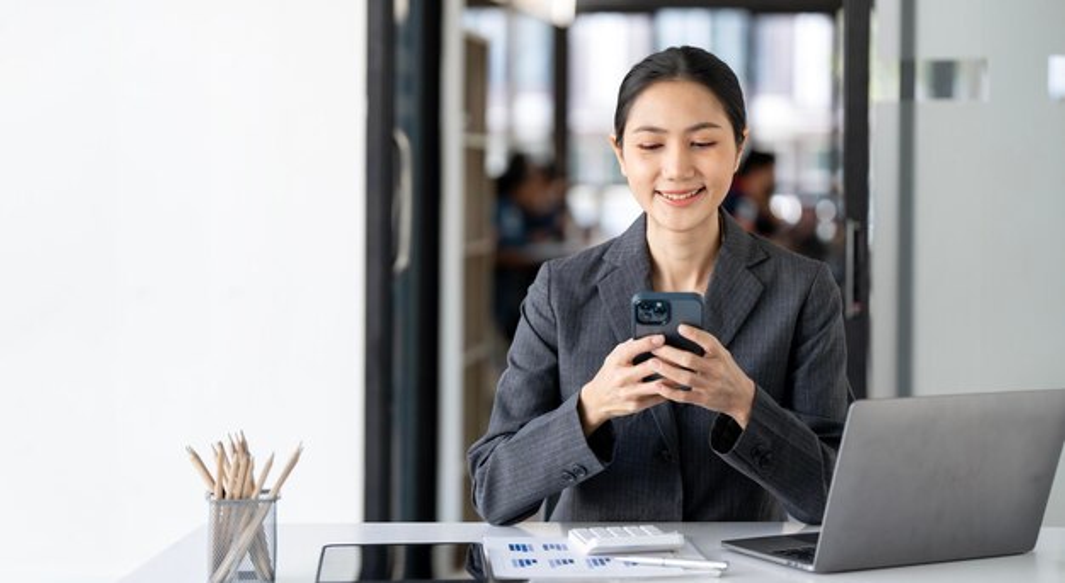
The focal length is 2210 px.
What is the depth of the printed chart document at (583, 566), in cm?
272.3
